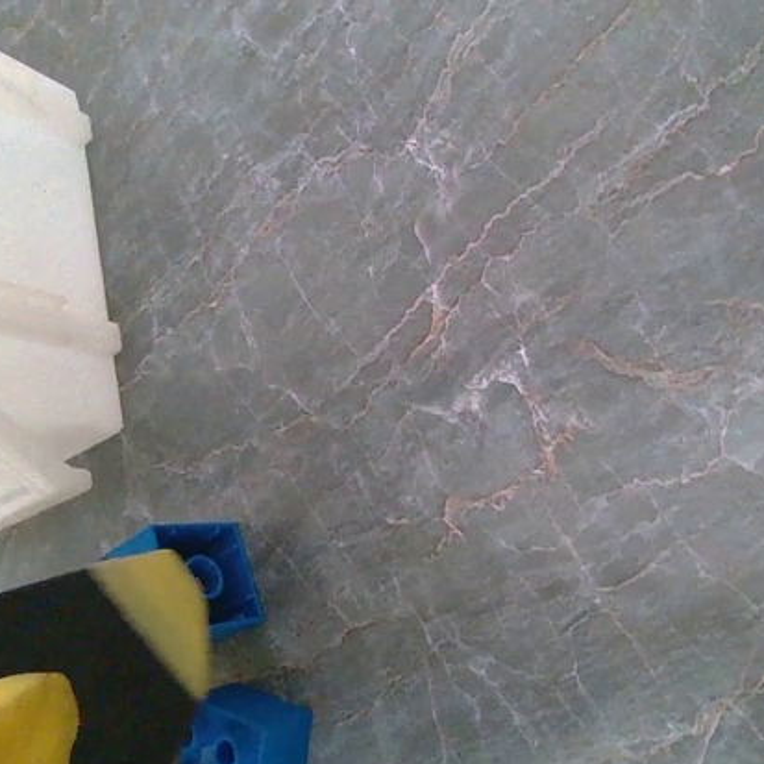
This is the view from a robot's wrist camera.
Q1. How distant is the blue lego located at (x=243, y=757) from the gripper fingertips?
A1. Approximately 5 inches

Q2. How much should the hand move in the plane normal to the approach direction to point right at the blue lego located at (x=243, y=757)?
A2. 2 inches left and 3 inches down

